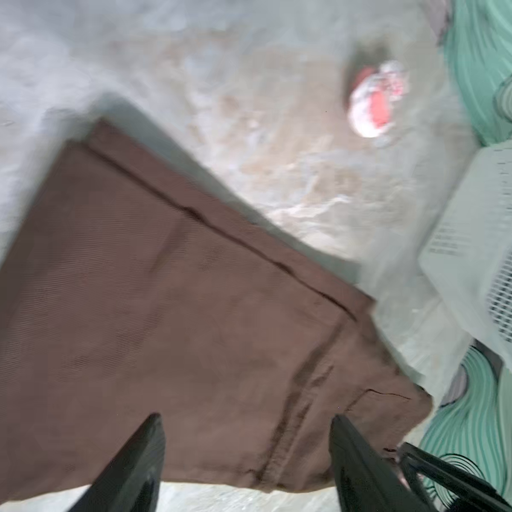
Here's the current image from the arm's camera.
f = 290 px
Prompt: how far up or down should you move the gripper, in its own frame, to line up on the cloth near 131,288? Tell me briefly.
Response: The gripper should go 2.3 centimeters down.

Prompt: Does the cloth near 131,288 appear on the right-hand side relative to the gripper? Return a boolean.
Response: False

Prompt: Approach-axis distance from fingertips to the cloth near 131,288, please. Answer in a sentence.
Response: The cloth near 131,288 lies ahead of the gripper tips, along the gripper axis, by 12.1 centimeters.

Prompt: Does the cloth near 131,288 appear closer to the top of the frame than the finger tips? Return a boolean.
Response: True.

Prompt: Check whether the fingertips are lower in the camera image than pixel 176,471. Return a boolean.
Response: False.

